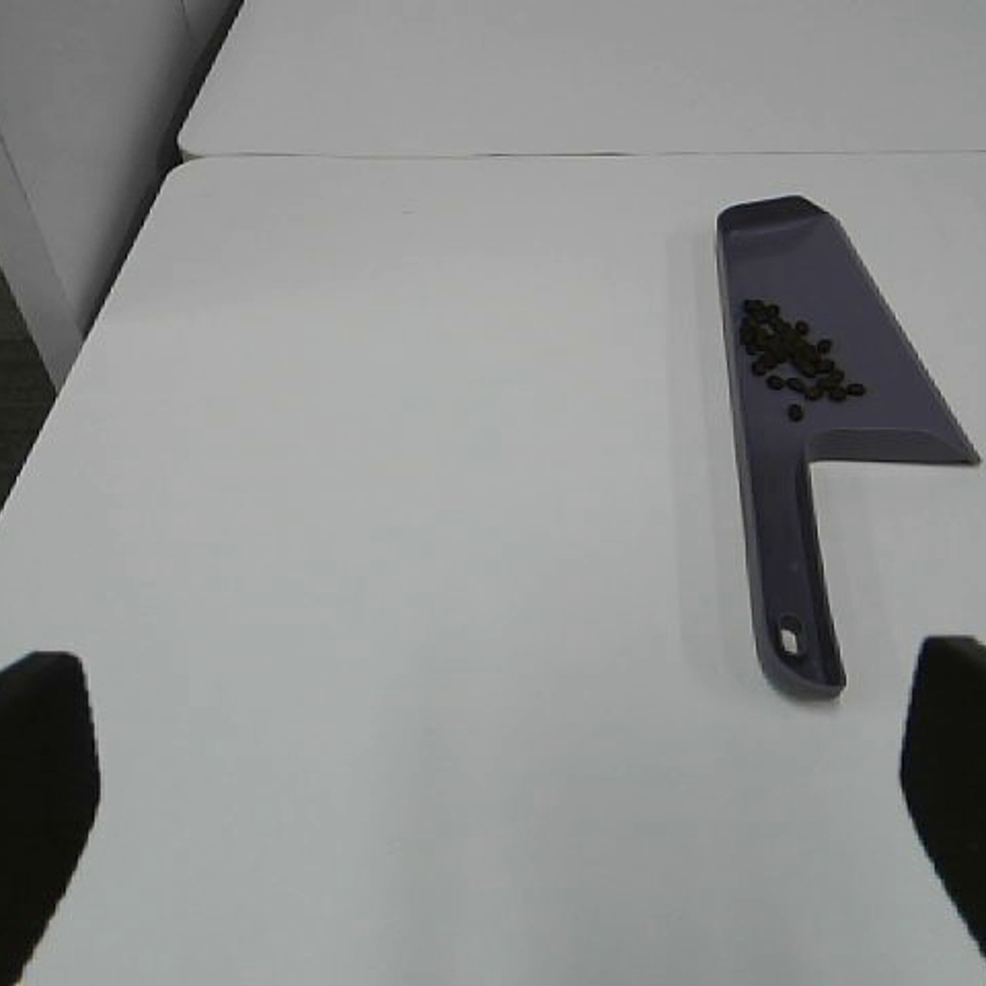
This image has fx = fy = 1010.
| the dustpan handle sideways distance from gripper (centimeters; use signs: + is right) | 12.8 |
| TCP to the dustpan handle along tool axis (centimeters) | 26.5 |
